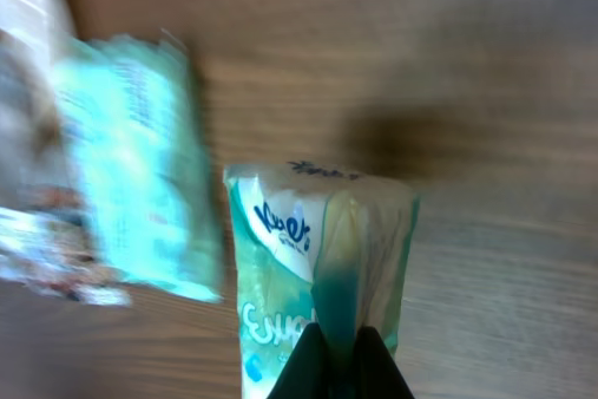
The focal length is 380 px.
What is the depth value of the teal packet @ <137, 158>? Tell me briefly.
0.180 m.
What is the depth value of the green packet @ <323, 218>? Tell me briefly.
0.086 m.
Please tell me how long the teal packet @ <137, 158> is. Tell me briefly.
It's about 0.127 m long.
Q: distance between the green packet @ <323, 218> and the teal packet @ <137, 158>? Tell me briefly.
It's about 0.136 m.
